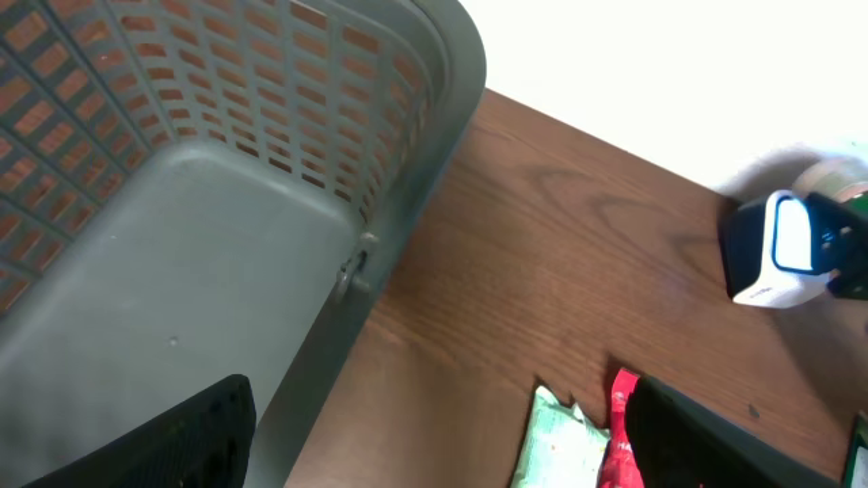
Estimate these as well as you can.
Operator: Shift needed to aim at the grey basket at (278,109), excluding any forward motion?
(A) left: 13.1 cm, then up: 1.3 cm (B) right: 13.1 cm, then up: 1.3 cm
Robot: A
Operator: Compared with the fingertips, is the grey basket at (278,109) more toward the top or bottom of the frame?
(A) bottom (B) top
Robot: B
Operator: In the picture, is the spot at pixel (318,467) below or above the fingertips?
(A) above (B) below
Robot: B
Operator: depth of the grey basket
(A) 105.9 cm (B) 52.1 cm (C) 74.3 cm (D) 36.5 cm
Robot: D
